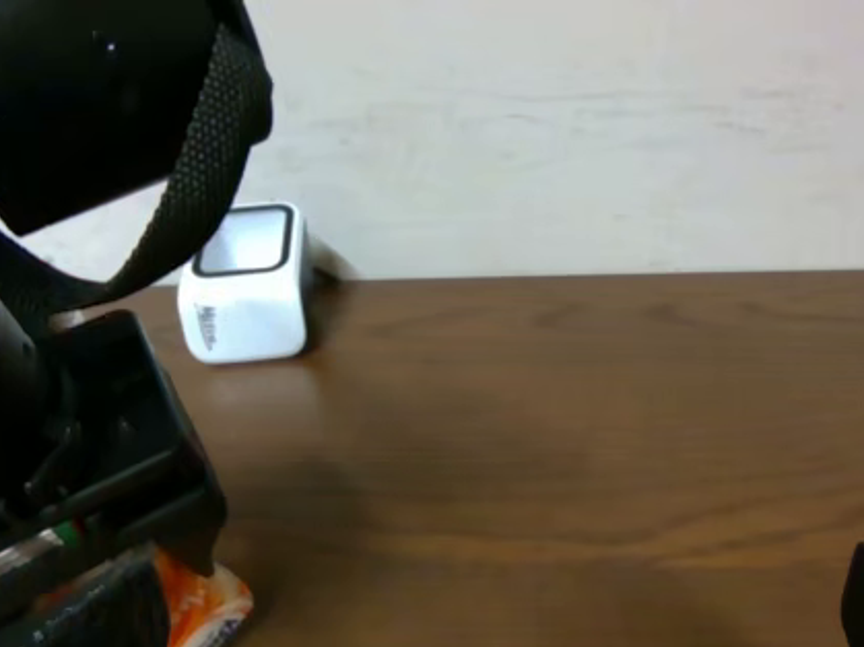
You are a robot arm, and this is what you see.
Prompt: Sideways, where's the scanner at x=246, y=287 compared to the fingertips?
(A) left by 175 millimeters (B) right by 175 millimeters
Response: A

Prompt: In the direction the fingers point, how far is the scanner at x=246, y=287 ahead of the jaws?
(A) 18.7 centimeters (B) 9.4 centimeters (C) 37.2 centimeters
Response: C

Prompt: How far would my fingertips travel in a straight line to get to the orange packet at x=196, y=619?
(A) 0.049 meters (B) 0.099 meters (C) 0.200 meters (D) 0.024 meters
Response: C

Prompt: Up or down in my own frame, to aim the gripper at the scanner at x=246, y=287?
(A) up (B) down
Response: B

